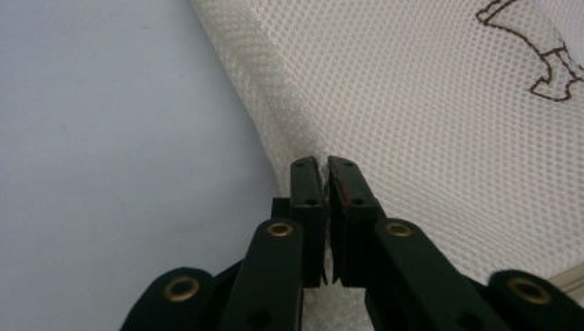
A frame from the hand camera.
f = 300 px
Input: Estimate how far from the lens pixel [116, 160] is. Use millimetres. Roughly is fine. Return JSON.
Output: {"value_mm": 126}
Input: Report the depth value at pixel [120, 301]. Use millimetres. Roughly is fine. Return JSON.
Output: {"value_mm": 104}
Input: Tell me how far into the scene pixel [154, 113] sits, measured from the camera. Use millimetres. Roughly is fine. Return JSON.
Output: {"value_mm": 138}
